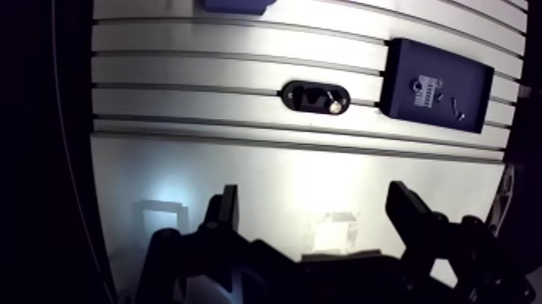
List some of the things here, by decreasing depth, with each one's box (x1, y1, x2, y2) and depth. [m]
1. dark blue tray: [379, 39, 494, 133]; 0.447 m
2. metal screw: [329, 101, 343, 114]; 0.440 m
3. black oval plastic part: [279, 81, 351, 115]; 0.440 m

